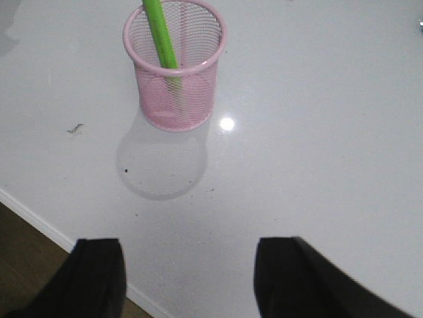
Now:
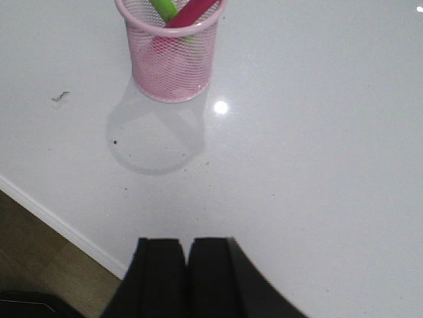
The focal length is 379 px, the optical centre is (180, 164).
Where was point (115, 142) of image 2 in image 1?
[126, 171]
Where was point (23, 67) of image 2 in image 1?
[39, 102]
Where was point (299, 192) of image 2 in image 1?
[298, 214]
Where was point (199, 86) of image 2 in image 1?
[202, 116]
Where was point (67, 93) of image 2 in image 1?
[81, 125]
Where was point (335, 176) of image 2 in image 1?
[332, 198]
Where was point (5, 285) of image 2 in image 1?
[18, 303]
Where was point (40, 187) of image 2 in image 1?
[57, 214]
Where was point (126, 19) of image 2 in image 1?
[135, 61]
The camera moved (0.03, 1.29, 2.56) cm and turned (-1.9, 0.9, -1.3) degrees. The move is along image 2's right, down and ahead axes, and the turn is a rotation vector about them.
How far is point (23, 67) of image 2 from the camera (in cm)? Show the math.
In image 1: (39, 102)
Lens distortion: small
With the camera's turn undone = (39, 102) rotated by (1.9, -0.9, 1.3) degrees = (33, 85)
Shift in y = 85 - 67 = 18 px
Pixels from centre = 85 - 164 = -79 px
Depth = (focal length * move down - pixels from centre * move ahead) / shift = (379 * 1.29 - (-79) * 2.56) / 18 = (488.91 - (-202.24)) / 18 = 691.15 / 18 = 38.4 cm
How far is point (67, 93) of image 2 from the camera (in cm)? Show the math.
In image 1: (81, 125)
Lens distortion: small
With the camera's turn undone = (81, 125) rotated by (1.9, -0.9, 1.3) degrees = (75, 110)
Shift in y = 110 - 93 = 17 px
Pixels from centre = 110 - 164 = -54 px
Depth = (focal length * move down - pixels from centre * move ahead) / shift = (379 * 1.29 - (-54) * 2.56) / 17 = (488.91 - (-138.24)) / 17 = 627.15 / 17 = 36.9 cm
